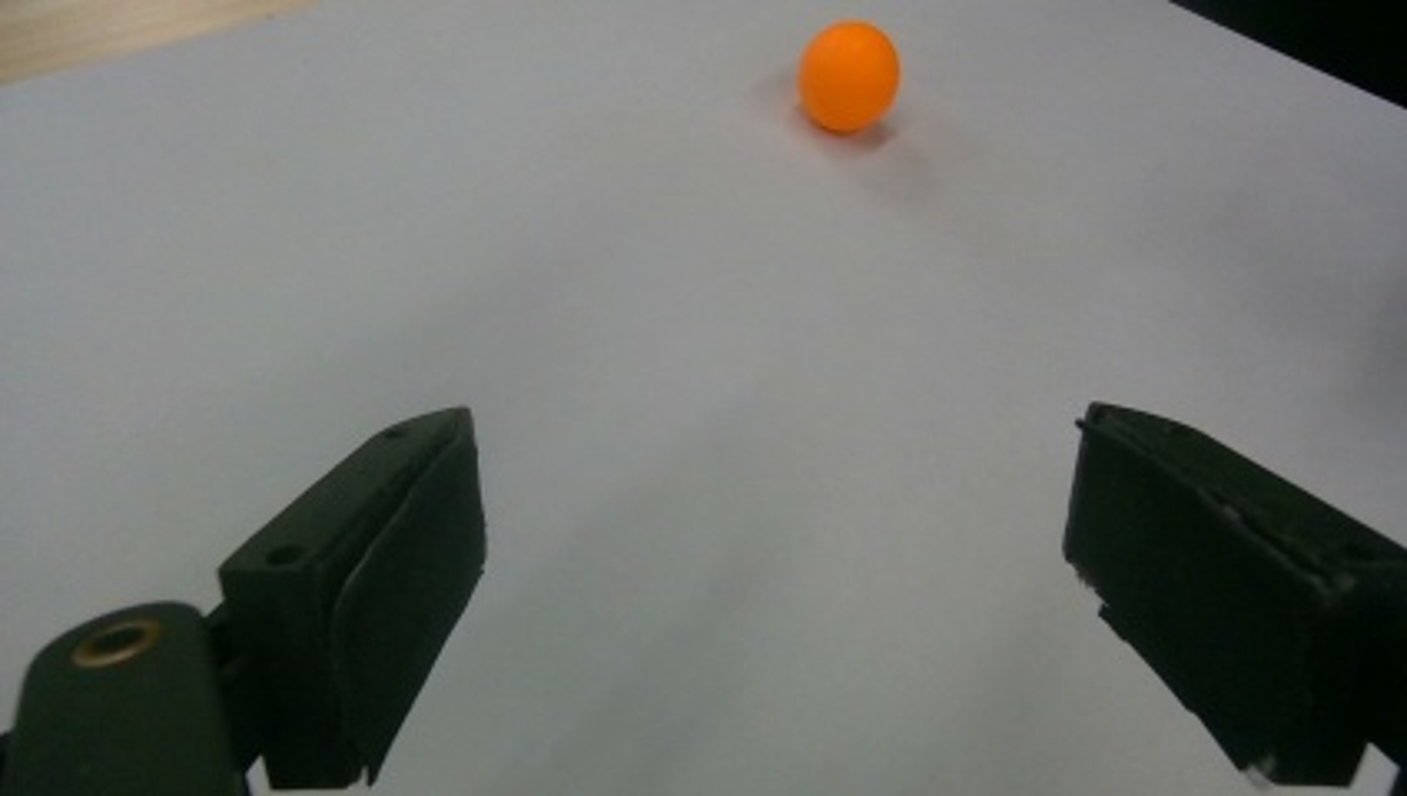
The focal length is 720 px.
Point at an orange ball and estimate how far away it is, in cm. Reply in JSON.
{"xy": [847, 77], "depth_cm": 26.9}
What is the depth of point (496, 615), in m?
0.170
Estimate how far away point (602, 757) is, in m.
0.156
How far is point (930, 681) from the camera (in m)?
0.175
